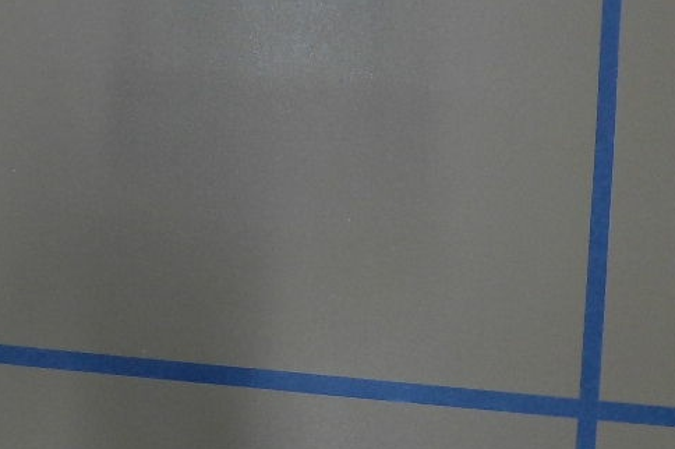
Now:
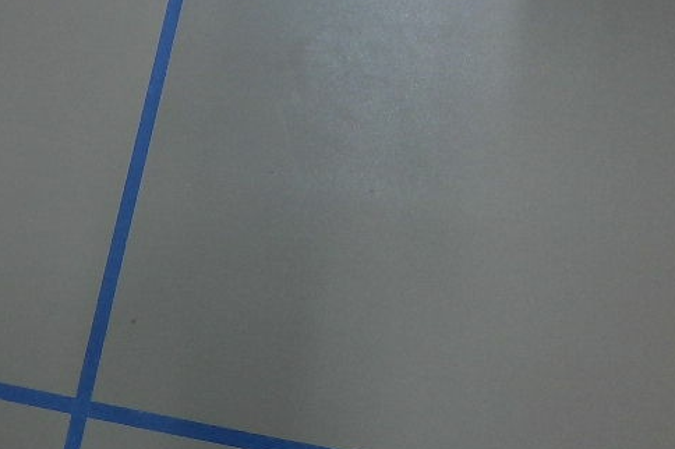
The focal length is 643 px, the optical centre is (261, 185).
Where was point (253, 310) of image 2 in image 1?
[15, 206]
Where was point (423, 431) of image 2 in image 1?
[219, 326]
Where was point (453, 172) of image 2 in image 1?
[246, 24]
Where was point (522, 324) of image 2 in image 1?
[329, 196]
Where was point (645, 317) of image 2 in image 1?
[468, 177]
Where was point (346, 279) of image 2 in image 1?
[124, 161]
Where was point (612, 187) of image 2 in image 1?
[431, 29]
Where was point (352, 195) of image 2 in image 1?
[127, 61]
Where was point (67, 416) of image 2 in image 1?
out of view
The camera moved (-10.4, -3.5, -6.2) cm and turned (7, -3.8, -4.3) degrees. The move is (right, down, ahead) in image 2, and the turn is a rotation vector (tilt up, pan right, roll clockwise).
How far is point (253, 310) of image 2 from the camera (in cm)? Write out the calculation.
Match in image 1: (15, 206)
Lens distortion: small
With the camera's turn undone = (15, 206) rotated by (-7, 3.8, 4.3) degrees = (57, 267)
Parallax in x = 57 - 253 = -196 px
Pixels from centre = 57 - 261 = -204 px
Depth = (focal length * move right - pixels from centre * move ahead) / parallax = (643 * (-10.4) - (-204) * (-6.2)) / (-196) = (-6687.2 - 1264.8) / (-196) = -7952 / (-196) = 40.6 cm
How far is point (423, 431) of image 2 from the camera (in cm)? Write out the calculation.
Match in image 1: (219, 326)
Lens distortion: small
With the camera's turn undone = (219, 326) rotated by (-7, 3.8, 4.3) degrees = (247, 408)
Parallax in x = 247 - 423 = -176 px
Pixels from centre = 247 - 261 = -14 px
Depth = (focal length * move right - pixels from centre * move ahead) / parallax = (643 * (-10.4) - (-14) * (-6.2)) / (-176) = (-6687.2 - 86.8) / (-176) = -6774 / (-176) = 38.5 cm
